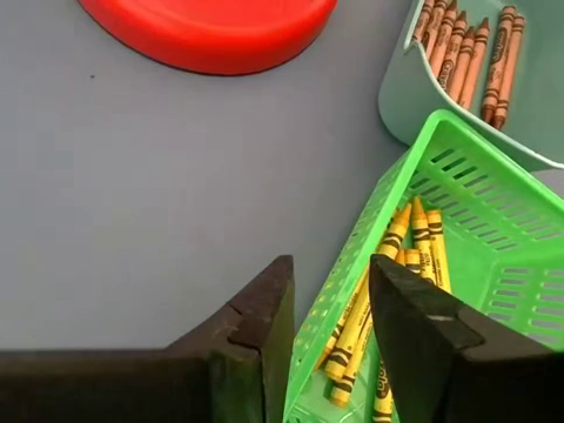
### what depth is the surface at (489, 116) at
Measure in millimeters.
227

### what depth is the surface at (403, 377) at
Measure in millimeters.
84

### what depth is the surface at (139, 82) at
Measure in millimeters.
185

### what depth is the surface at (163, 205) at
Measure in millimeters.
177

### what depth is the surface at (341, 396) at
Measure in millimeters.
175

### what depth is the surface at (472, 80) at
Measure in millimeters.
226

